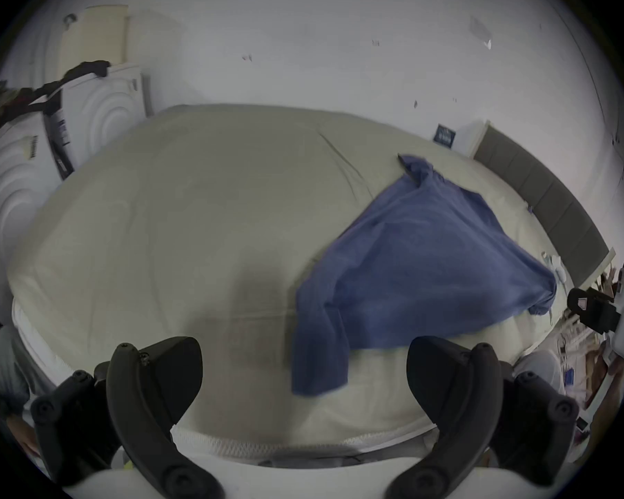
(1) Q: distance between pixel (247, 108) and pixel (197, 290) in centimeters? Return JSON.
Solution: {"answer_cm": 50.0}
(2) Q: distance between pixel (299, 247) and pixel (316, 174) in centimeters? Return JSON.
Solution: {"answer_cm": 12.8}
(3) Q: distance between pixel (216, 124) and pixel (386, 215) in centimeters? Return JSON.
Solution: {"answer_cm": 38.5}
(4) Of the two, pixel (386, 215) and pixel (316, 174), which one is farther back? Return JSON.
Solution: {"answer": "pixel (316, 174)"}
(5) Guess how far pixel (197, 290) is from the lens. Use centimeters. Return JSON.
Solution: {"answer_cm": 13.9}
(6) Could you estimate how far pixel (247, 108) is from the camera in centimeters? Return JSON.
Solution: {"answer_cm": 41.5}
